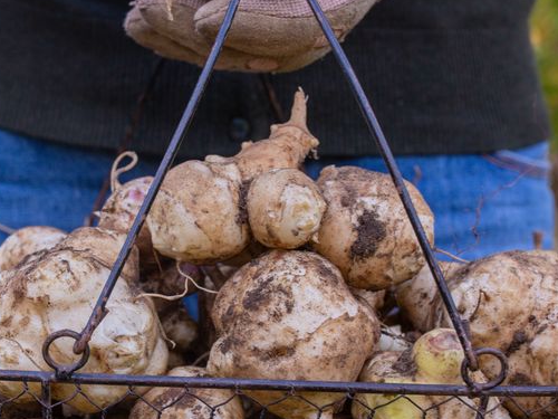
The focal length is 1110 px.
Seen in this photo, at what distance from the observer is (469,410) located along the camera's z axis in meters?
0.87

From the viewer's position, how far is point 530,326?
996 mm

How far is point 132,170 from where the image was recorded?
1.35 m

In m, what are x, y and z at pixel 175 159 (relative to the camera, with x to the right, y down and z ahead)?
(-0.12, -0.06, 1.34)

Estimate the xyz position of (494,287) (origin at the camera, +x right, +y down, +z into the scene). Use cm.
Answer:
(19, 7, 100)

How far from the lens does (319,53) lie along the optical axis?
1.00 metres

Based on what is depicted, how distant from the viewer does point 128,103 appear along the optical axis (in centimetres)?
132

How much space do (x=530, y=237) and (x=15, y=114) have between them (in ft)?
2.19

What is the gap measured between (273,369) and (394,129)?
519 millimetres

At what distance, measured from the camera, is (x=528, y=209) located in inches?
56.8

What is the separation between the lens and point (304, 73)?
1327 mm

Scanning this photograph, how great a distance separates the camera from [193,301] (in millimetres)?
1342

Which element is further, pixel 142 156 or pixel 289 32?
pixel 142 156

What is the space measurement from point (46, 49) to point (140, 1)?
389 mm

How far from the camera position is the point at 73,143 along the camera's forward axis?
1307mm

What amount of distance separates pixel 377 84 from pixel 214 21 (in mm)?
446

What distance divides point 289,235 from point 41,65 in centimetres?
51

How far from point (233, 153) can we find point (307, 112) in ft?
0.33

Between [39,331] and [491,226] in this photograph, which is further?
[491,226]

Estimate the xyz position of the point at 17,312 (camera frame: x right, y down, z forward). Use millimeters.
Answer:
(-214, 84, 894)

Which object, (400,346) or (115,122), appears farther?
(115,122)
